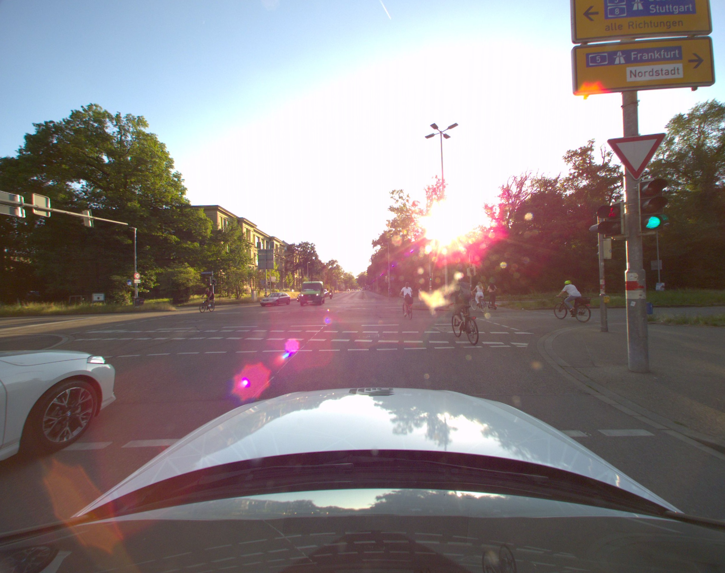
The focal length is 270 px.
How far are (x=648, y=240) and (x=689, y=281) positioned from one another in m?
7.46

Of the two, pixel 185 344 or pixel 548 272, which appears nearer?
pixel 185 344

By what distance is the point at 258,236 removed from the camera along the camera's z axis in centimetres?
6671

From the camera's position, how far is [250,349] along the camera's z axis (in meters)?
7.11

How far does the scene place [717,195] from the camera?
30.8 metres

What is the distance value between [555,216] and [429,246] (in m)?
14.8

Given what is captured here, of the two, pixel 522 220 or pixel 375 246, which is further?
pixel 375 246

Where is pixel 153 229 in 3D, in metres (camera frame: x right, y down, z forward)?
(-27.82, -7.04, 35.20)

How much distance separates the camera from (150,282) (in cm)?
3550

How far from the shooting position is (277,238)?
76.8 metres

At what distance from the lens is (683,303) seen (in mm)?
16793

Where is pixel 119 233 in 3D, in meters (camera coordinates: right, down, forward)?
(-34.14, -6.97, 37.40)

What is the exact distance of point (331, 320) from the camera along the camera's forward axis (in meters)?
13.0

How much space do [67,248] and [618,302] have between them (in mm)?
51952

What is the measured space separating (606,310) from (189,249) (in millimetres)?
47719

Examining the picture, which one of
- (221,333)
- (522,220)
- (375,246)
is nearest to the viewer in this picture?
(221,333)

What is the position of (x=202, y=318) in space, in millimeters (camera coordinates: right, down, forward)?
(-9581, 1937, 15731)

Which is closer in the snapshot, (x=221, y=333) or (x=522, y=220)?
(x=221, y=333)

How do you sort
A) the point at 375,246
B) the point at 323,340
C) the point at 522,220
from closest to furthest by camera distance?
the point at 323,340 < the point at 522,220 < the point at 375,246

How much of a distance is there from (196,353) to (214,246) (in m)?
37.0

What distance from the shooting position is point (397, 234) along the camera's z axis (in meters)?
45.1

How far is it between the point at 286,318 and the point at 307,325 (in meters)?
3.59

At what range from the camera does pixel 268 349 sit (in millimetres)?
6998
